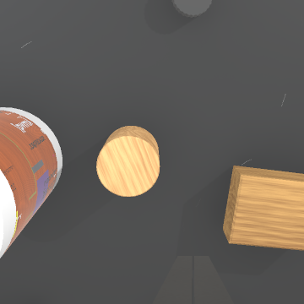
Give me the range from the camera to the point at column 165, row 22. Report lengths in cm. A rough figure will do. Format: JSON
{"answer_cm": 26}
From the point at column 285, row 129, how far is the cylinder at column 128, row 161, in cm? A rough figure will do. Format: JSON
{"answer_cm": 11}
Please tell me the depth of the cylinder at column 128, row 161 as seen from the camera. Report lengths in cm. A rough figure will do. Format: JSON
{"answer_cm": 24}
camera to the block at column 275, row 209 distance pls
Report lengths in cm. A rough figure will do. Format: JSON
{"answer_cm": 26}
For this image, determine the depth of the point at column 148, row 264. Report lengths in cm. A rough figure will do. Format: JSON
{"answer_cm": 30}
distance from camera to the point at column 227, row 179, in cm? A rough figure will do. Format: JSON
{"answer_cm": 28}
